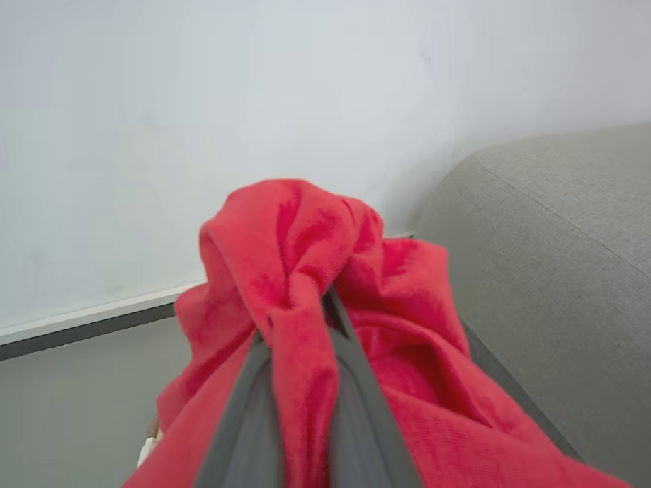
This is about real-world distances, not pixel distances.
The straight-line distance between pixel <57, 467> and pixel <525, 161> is 81.4 centimetres.
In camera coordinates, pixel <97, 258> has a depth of 52.2 centimetres.
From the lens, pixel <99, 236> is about 50.4 centimetres away.
